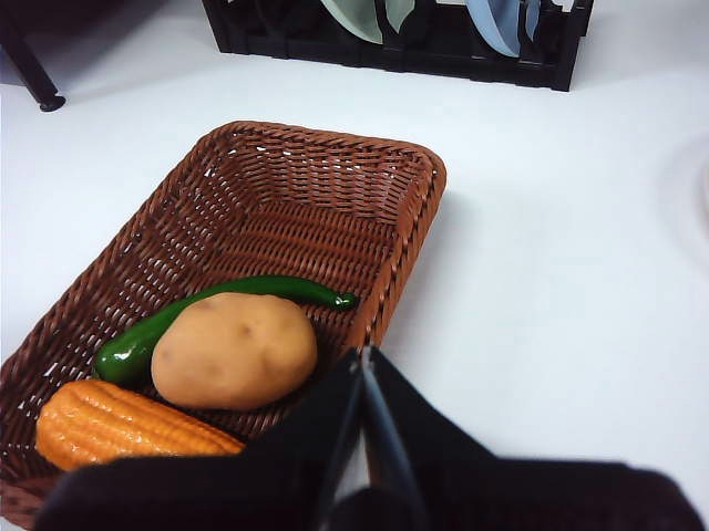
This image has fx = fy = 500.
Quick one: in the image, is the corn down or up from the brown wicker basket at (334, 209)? Down.
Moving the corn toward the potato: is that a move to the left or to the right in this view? Right.
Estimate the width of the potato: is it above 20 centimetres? No.
